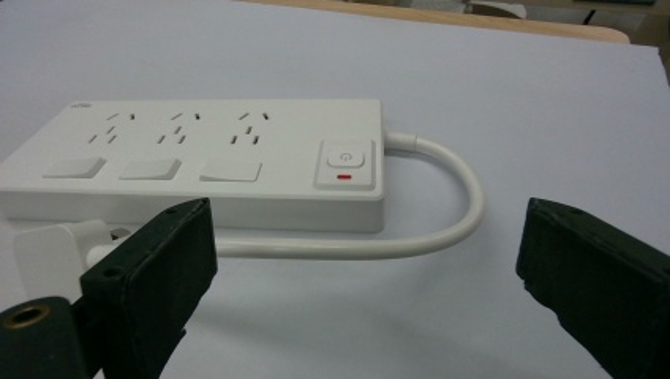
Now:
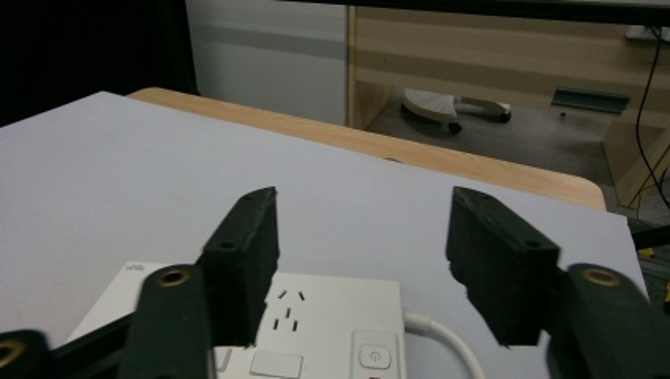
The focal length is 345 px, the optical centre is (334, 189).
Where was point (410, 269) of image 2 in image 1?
[397, 104]
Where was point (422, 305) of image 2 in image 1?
[409, 132]
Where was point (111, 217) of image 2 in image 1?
[67, 81]
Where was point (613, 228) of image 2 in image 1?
[642, 59]
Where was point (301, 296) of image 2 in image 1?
[264, 116]
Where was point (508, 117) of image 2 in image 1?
hidden
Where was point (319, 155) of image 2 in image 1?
[301, 18]
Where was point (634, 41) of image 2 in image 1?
out of view
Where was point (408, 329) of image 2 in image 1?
[390, 149]
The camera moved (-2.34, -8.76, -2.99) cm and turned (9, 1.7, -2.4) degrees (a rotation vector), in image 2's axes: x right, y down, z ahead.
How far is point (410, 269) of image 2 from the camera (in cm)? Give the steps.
Same point in image 1: (397, 104)
Lens distortion: small
Without the rotation = (397, 104) rotated by (-9, -1.7, 2.4) degrees = (387, 162)
Shift in y = 162 - 269 = -107 px
Pixels from centre = 162 - 189 = -27 px
Depth = (focal length * move down - pixels from centre * move ahead) / shift = (345 * (-8.76) - (-27) * (-2.99)) / (-107) = (-3022.2 - 80.73) / (-107) = -3102.93 / (-107) = 29.0 cm
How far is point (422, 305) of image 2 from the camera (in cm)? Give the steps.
Same point in image 1: (409, 132)
Lens distortion: small
Without the rotation = (409, 132) rotated by (-9, -1.7, 2.4) degrees = (399, 190)
Shift in y = 190 - 305 = -115 px
Pixels from centre = 190 - 189 = 1 px
Depth = (focal length * move down - pixels from centre * move ahead) / shift = (345 * (-8.76) - 1 * (-2.99)) / (-115) = (-3022.2 - (-2.99)) / (-115) = -3019.21 / (-115) = 26.3 cm
